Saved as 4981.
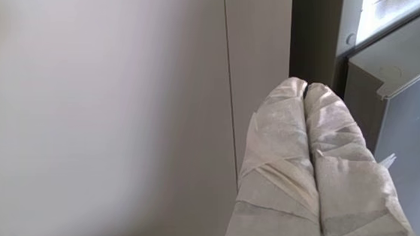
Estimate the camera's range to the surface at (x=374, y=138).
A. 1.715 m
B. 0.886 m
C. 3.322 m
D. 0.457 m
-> D. 0.457 m
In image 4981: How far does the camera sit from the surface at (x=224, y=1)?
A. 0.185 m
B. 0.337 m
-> B. 0.337 m
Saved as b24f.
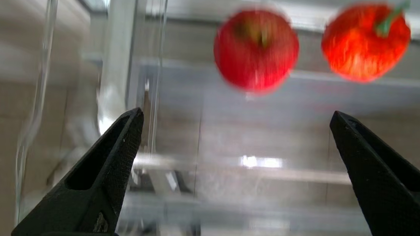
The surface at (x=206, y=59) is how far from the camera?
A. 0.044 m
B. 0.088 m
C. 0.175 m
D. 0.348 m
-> D. 0.348 m
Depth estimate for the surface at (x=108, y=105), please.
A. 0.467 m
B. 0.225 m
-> B. 0.225 m
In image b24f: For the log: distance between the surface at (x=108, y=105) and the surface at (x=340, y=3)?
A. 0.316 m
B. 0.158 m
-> A. 0.316 m
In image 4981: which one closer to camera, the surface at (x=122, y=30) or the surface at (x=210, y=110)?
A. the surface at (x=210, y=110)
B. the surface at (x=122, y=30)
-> B. the surface at (x=122, y=30)
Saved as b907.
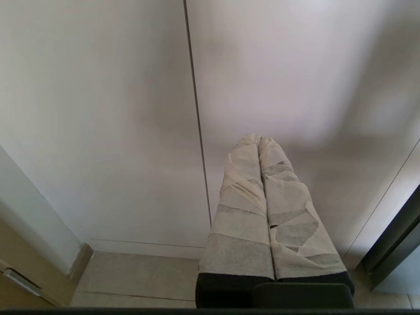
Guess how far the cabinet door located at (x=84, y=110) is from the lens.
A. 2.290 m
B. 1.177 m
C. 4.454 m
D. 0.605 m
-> D. 0.605 m
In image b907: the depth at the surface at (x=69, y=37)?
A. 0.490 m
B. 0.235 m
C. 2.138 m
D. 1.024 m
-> A. 0.490 m
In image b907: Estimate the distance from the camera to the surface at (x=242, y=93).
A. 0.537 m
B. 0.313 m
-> A. 0.537 m
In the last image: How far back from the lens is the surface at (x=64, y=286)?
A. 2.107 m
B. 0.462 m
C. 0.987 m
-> C. 0.987 m
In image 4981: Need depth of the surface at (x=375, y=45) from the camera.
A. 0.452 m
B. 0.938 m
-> A. 0.452 m
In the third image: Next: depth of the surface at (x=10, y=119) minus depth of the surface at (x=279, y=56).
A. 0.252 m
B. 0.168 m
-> B. 0.168 m
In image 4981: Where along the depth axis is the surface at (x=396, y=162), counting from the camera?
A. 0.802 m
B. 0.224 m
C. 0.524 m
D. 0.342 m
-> C. 0.524 m
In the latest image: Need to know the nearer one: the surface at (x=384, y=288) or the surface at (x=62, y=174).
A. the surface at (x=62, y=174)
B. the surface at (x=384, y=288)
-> A. the surface at (x=62, y=174)
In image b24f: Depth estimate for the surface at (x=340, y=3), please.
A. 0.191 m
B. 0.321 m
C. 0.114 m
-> B. 0.321 m
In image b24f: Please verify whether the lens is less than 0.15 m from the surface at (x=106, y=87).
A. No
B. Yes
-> A. No
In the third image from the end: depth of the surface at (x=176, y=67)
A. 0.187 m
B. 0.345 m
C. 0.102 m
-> B. 0.345 m
